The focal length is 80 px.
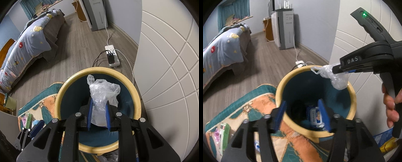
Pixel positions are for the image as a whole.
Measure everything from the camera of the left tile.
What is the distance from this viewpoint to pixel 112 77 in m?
0.232

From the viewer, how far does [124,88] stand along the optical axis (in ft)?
0.705

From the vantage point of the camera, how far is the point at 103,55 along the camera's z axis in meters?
0.616

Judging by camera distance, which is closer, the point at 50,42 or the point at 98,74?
the point at 98,74

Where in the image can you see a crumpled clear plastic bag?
[103,91]

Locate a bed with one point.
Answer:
(31, 41)

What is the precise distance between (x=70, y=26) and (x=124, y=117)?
67.35 inches

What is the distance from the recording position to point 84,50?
2.301ft

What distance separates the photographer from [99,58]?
1.998 feet

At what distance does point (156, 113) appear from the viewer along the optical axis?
244 millimetres

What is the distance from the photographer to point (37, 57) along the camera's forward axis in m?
0.647

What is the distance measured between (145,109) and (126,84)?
1.000 ft

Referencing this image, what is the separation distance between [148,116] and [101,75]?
0.350 m

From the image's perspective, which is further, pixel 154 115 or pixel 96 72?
pixel 154 115

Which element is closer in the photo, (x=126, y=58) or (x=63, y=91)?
(x=63, y=91)

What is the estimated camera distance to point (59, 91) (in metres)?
0.238

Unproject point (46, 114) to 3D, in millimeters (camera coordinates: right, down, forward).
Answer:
(-208, 132, 237)

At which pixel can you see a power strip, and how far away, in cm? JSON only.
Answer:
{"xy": [116, 59], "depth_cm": 52.7}

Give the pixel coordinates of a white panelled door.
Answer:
[167, 56]

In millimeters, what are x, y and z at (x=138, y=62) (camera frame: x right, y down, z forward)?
(198, -91, 331)

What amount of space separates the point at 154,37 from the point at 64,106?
14.58 inches
